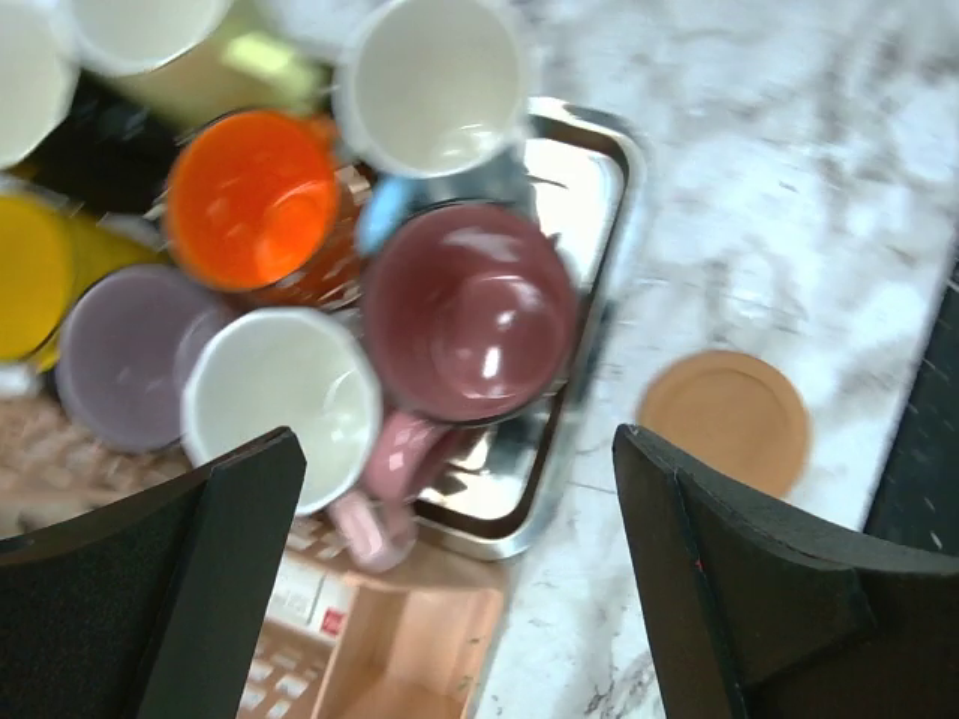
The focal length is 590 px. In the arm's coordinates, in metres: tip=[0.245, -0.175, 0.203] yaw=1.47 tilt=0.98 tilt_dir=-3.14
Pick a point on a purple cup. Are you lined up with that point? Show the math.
Purple cup: at (138, 330)
Spot straight below the gripper: (521, 431)
Offset right in the image ≈ -0.201 m
Offset up in the image ≈ 0.056 m
Image right, in the arm's axes = (cos(yaw), sin(yaw)) = (cos(1.47), sin(1.47)) = (0.101, 0.995)
Image up, in the arm's axes = (-sin(yaw), cos(yaw)) = (-0.995, 0.101)
Move = offset right × image right + offset up × image up = -0.201 × (0.101, 0.995) + 0.056 × (-0.995, 0.101) = (-0.076, -0.194) m
New position = tip + move = (0.245, -0.175) + (-0.076, -0.194) = (0.169, -0.369) m
Distance to move = √((-0.076)² + (-0.194)²) = 0.208 m
Lined up (within 0.02 m)? 0.208 ≥ 0.02, so no
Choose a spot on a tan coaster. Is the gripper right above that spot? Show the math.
Tan coaster: at (727, 408)
Spot straight below the gripper: (521, 431)
Offset right in the image ≈ 0.111 m
Offset up in the image ≈ 0.011 m
Image right, in the arm's axes = (cos(yaw), sin(yaw)) = (cos(1.47), sin(1.47)) = (0.101, 0.995)
Image up, in the arm's axes = (-sin(yaw), cos(yaw)) = (-0.995, 0.101)
Move = offset right × image right + offset up × image up = 0.111 × (0.101, 0.995) + 0.011 × (-0.995, 0.101) = (0.000, 0.112) m
New position = tip + move = (0.245, -0.175) + (0.000, 0.112) = (0.245, -0.063) m
Distance to move = √(0.000² + 0.112²) = 0.112 m
Lined up (within 0.02 m)? 0.112 ≥ 0.02, so no
